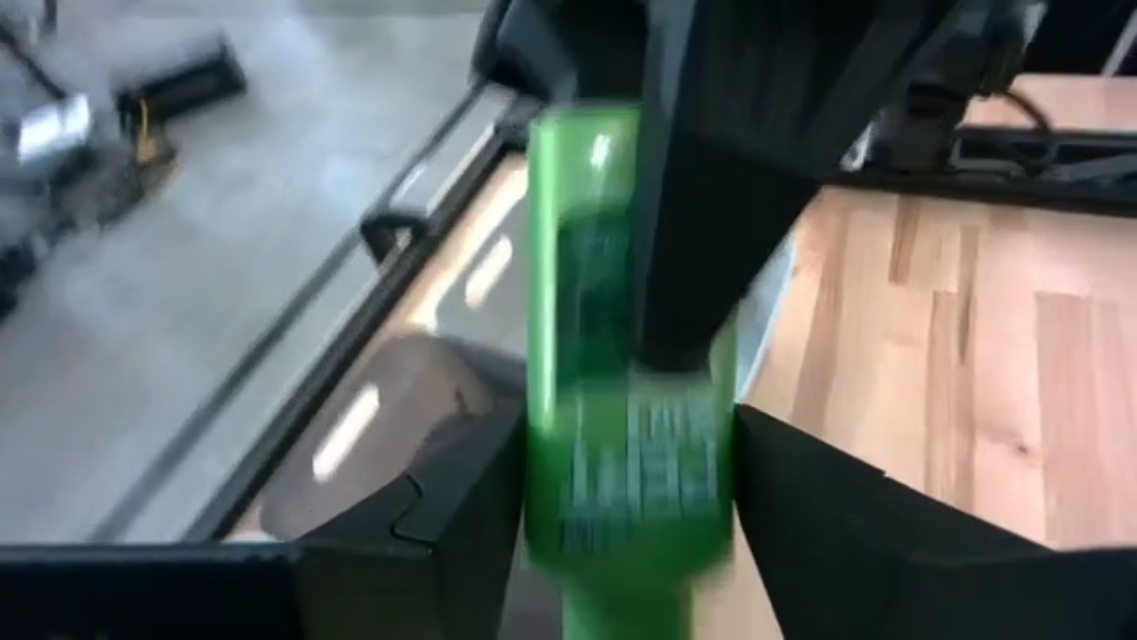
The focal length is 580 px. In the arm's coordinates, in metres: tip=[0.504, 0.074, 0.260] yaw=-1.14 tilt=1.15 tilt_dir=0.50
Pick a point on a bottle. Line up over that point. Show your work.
Bottle: at (629, 525)
Where the gripper would land: (626, 424)
Offset right in the picture ≈ 0.000 m
Offset up in the picture ≈ -0.022 m
Picture right, in the arm's axes = (cos(yaw), sin(yaw)) = (cos(-1.14), sin(-1.14)) = (0.418, -0.909)
Picture up, in the arm's axes = (-sin(yaw), cos(yaw)) = (0.909, 0.418)
Move = offset right × picture right + offset up × picture up = 0.000 × (0.418, -0.909) + (-0.022) × (0.909, 0.418) = (-0.020, -0.009) m
New position = tip + move = (0.504, 0.074) + (-0.020, -0.009) = (0.484, 0.065) m
Distance to move = √((-0.020)² + (-0.009)²) = 0.022 m
Lined up before moving (within 0.02 m)? 0.022 ≥ 0.02, so no
